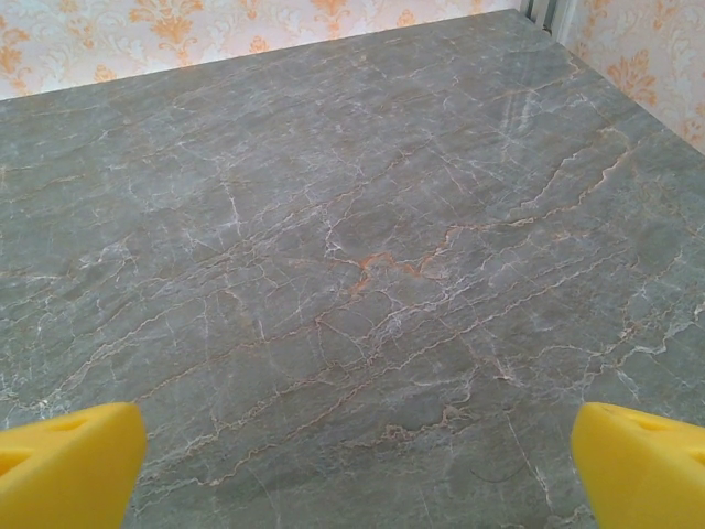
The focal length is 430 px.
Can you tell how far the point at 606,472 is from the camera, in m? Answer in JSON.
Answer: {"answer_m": 0.082}
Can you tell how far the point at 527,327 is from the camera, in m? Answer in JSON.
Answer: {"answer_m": 0.184}
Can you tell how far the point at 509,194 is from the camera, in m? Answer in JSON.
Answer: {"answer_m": 0.238}
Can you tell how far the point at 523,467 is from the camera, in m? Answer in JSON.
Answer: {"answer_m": 0.149}
